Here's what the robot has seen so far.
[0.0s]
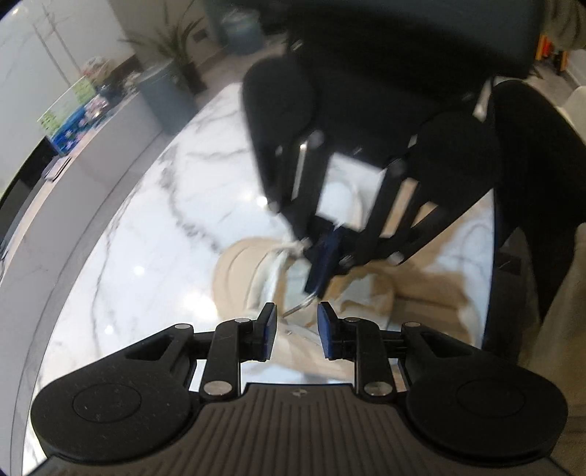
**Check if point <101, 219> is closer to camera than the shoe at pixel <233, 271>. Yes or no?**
No.

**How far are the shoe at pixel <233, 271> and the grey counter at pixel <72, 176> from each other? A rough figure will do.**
133 cm.

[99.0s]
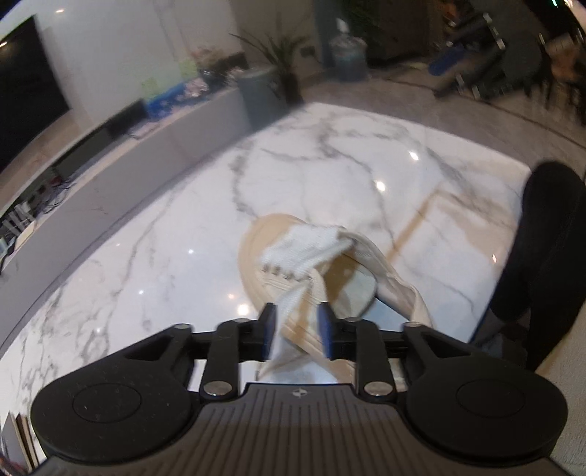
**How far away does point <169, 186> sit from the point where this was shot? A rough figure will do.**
141 cm.

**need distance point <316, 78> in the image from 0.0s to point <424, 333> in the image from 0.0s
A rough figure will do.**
11 cm.

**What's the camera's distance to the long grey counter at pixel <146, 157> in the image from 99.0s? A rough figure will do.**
125 cm.

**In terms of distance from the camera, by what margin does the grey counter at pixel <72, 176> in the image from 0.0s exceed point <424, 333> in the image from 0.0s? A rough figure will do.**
87 cm.

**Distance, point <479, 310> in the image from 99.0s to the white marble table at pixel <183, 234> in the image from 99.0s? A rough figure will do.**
43 cm.

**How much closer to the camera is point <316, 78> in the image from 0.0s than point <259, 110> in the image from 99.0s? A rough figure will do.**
130 cm.

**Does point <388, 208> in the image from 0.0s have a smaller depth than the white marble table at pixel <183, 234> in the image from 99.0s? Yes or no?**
Yes.

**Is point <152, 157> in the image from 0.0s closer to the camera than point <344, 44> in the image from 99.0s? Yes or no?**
Yes.

